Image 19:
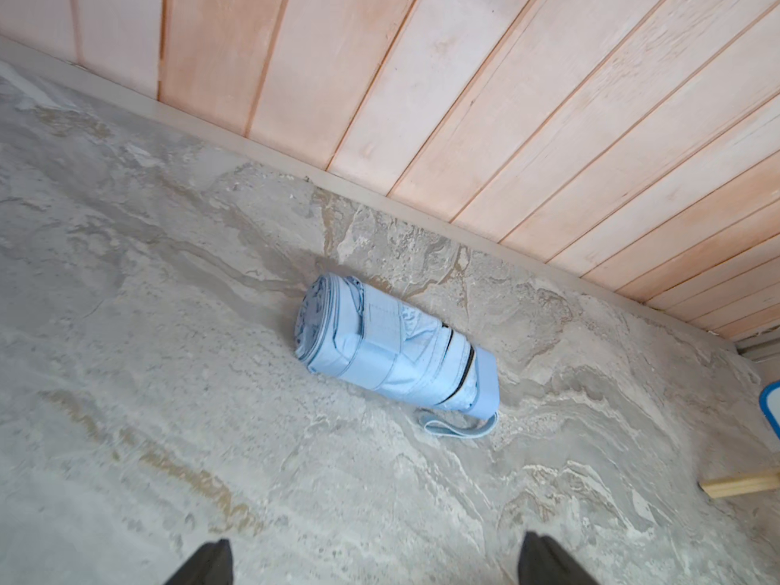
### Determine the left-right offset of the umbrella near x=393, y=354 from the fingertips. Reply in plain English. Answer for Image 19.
Estimate: 1.0 cm right.

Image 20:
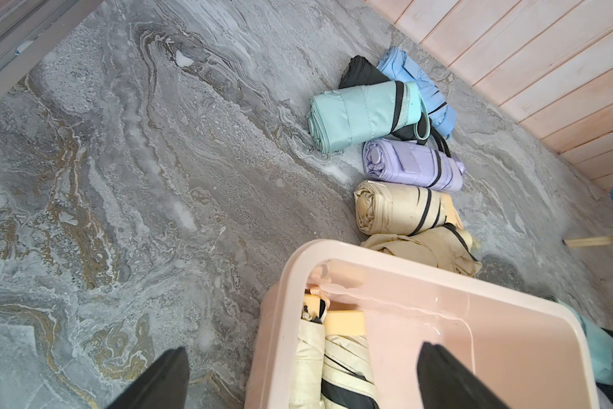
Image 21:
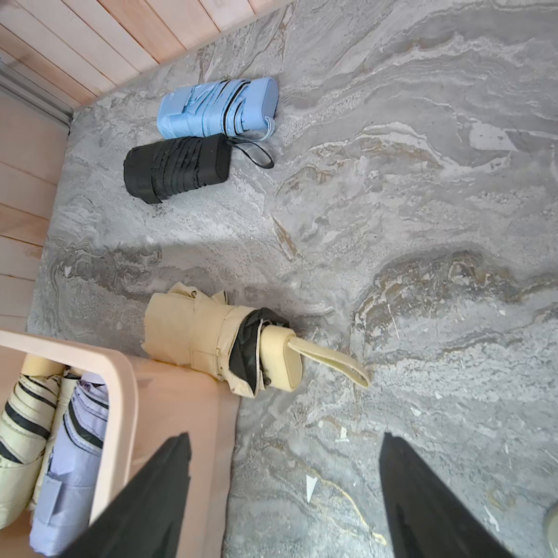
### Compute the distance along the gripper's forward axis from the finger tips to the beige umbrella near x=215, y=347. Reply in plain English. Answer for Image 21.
It's 15.1 cm.

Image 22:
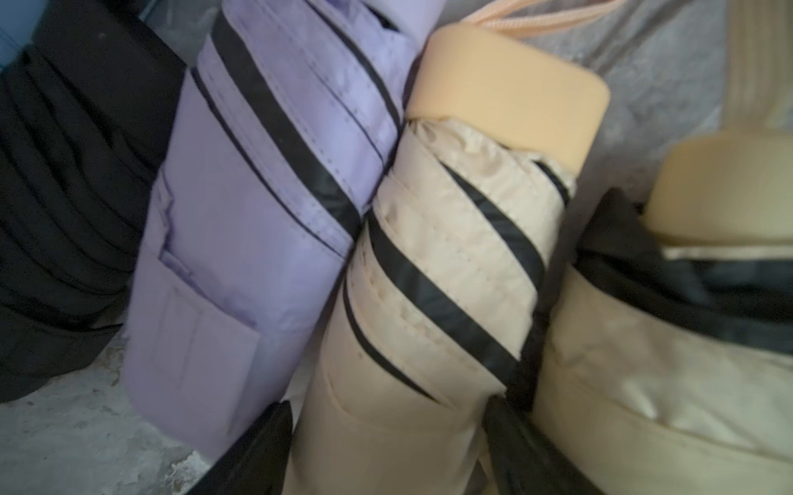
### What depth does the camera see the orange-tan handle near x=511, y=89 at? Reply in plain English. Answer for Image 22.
Roughly 7.1 cm from the viewpoint.

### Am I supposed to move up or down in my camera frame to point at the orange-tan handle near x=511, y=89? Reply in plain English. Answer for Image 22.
Camera frame says up.

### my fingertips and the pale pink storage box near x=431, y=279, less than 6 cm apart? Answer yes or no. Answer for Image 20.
No

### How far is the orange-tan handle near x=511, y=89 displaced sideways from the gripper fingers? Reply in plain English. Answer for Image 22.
For the orange-tan handle near x=511, y=89: 3.1 cm right.

